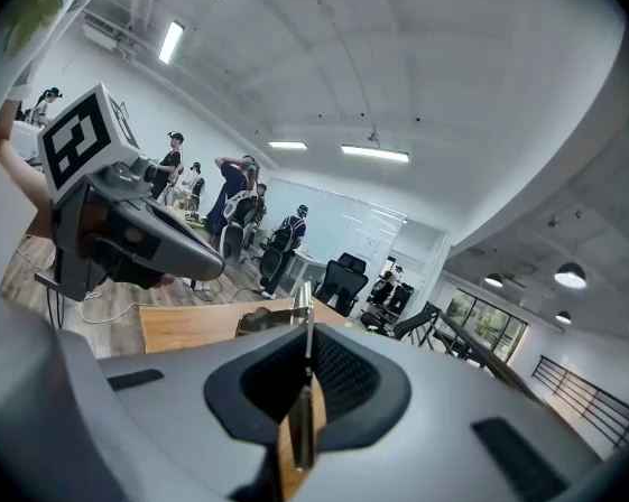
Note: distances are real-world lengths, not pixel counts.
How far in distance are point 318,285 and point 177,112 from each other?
4.76 meters

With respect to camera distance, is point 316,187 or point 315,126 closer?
point 315,126

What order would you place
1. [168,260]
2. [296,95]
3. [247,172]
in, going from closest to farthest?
[168,260], [247,172], [296,95]

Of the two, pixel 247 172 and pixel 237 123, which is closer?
pixel 247 172

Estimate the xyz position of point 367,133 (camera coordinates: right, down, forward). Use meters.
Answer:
(1.053, -2.303, 2.816)

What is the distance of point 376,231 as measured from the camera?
10.931 ft

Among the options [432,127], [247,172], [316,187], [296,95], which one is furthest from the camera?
[316,187]

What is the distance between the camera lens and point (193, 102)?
247.7 centimetres

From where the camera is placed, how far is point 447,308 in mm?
4318

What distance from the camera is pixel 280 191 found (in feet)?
15.54

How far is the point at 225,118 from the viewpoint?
3.19 meters

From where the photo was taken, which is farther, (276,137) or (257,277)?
(276,137)

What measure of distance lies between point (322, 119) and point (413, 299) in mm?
4379

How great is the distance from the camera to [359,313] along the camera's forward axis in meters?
3.45

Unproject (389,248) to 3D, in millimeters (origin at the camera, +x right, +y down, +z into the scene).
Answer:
(1478, -46, 3152)

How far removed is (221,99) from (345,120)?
3.04 metres

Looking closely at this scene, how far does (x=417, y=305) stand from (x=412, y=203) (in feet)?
6.49

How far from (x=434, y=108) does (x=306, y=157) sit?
3547 mm

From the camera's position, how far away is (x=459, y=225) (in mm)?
2514

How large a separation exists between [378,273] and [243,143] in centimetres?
481.4

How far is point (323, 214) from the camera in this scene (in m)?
3.95

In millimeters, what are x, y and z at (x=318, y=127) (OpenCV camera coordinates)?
(110, -2784, 3239)

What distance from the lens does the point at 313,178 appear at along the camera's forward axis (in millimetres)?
4297
